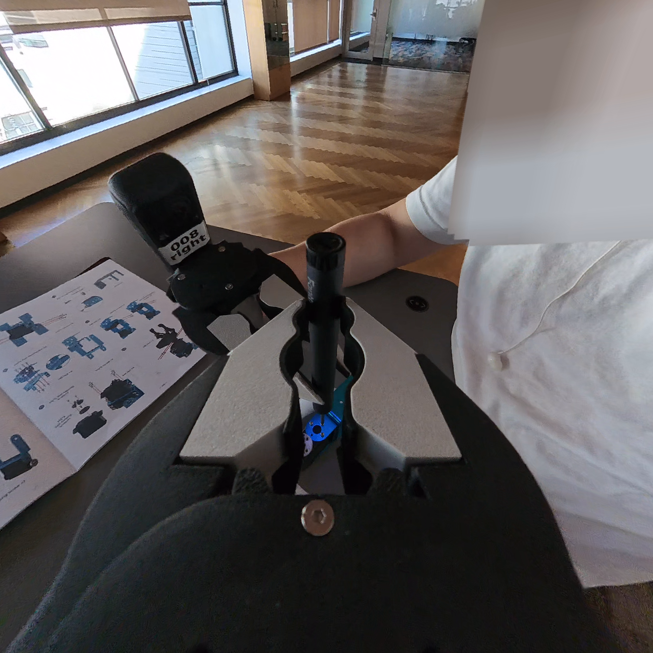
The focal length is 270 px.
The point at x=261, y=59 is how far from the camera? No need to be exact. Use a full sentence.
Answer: The point at x=261, y=59 is at a depth of 15 feet.
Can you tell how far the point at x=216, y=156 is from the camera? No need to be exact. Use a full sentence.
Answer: The point at x=216, y=156 is at a depth of 11 feet.
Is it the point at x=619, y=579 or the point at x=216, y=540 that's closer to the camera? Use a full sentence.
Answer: The point at x=619, y=579 and the point at x=216, y=540 differ in depth, and the closer of them is the point at x=216, y=540.
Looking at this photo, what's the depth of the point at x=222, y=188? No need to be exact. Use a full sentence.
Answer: From the lens, the point at x=222, y=188 is about 9 feet away.
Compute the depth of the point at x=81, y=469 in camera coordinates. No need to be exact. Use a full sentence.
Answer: The point at x=81, y=469 appears at a camera distance of 1 foot.
